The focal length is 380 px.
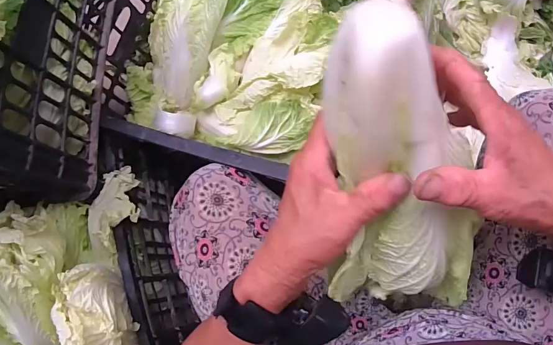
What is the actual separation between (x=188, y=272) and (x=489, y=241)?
1.021ft

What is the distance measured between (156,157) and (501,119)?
567 millimetres

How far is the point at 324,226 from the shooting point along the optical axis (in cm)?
23.5

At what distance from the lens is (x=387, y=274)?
280 millimetres

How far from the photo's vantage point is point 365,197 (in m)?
0.231

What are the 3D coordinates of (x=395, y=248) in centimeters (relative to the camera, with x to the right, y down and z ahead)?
(8.3, 5.5, 25.9)

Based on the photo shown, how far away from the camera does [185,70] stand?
1.893 ft

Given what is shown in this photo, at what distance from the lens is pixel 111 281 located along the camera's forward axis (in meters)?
0.429

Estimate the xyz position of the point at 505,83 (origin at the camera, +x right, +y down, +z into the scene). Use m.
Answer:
(0.406, -0.156, 0.580)

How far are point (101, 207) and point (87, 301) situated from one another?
14.9cm

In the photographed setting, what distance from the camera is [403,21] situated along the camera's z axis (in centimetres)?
18.5

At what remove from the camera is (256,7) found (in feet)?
1.756

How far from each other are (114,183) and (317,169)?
1.126 ft

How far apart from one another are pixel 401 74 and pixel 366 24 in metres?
0.033

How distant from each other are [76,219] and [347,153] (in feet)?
1.340

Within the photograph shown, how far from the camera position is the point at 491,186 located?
0.194m

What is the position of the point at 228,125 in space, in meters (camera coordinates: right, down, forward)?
(-0.068, -0.064, 0.530)

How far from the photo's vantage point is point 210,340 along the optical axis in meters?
0.271
